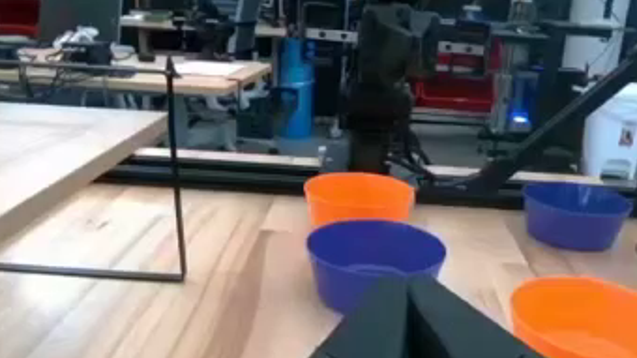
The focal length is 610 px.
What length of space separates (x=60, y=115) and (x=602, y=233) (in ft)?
1.739

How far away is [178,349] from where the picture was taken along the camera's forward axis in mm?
441

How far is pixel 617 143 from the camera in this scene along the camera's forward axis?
3.217 meters

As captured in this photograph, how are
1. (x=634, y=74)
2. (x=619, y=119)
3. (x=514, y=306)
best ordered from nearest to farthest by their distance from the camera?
(x=514, y=306)
(x=634, y=74)
(x=619, y=119)

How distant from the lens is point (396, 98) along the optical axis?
0.717m

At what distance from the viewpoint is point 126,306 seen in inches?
19.48

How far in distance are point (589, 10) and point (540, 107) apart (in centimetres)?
67.9

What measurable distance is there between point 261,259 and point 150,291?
0.370ft

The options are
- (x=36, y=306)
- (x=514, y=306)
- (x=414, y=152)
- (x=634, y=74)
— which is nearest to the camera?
(x=514, y=306)

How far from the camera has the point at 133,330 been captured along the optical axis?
46.1 cm

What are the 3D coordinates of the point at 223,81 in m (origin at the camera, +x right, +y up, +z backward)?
(-0.316, 0.326, -2.083)

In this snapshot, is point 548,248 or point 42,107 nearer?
point 42,107

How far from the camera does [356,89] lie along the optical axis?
71.3 cm

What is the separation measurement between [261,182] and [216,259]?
214 mm

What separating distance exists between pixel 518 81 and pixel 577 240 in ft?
10.371

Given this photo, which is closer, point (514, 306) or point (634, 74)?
point (514, 306)

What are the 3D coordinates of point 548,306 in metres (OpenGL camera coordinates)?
(0.180, -0.100, -0.462)

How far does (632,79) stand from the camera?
0.705 meters

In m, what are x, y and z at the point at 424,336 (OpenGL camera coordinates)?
(0.015, -0.022, -0.083)

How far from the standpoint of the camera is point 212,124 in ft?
9.735

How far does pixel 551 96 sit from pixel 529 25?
450 mm

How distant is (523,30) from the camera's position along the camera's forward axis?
3.577 meters

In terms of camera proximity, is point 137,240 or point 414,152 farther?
point 414,152
